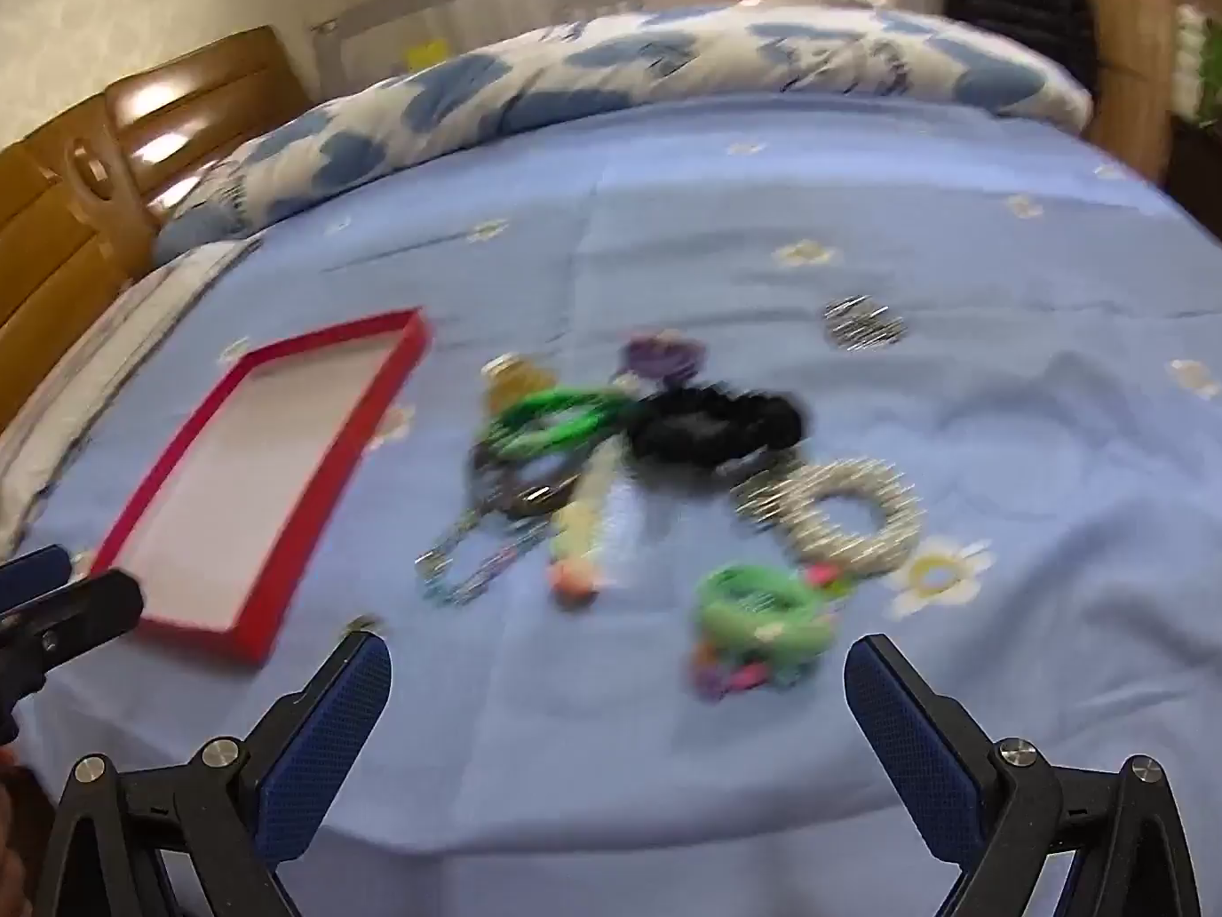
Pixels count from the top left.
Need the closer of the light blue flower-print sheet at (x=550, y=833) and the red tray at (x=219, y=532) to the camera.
light blue flower-print sheet
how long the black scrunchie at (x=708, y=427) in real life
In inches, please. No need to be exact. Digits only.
3
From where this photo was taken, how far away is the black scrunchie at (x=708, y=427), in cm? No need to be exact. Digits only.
26
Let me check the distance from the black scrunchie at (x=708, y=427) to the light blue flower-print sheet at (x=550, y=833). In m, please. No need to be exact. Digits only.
0.19
